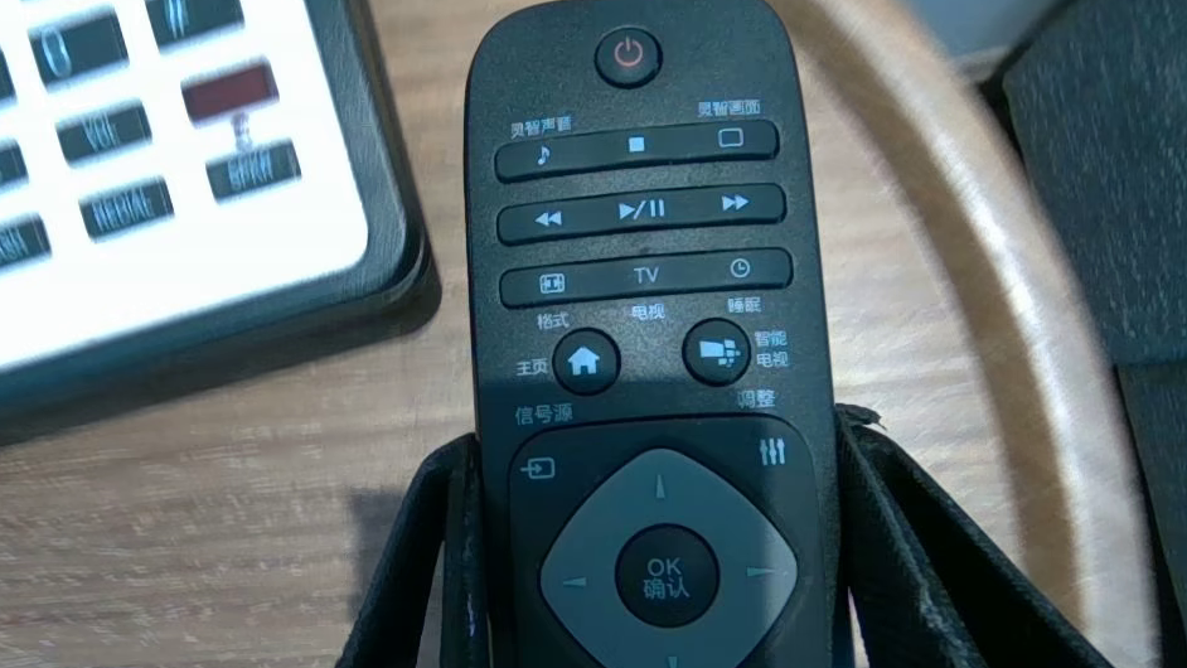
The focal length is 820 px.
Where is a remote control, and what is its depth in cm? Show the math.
Position in the image: (673, 663)
Opposite edges: (481, 451), (835, 434)
Size in the image = sqrt((835 - 481)^2 + (451 - 434)^2) = 354 px
Real size ≈ 4.2 cm
Distance from the camera = focal length * real size / size in the image = 820 * 4.2 / 354 = 9.7 cm
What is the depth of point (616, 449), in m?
0.10
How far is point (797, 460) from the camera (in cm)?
9.4
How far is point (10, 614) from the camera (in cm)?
16.2
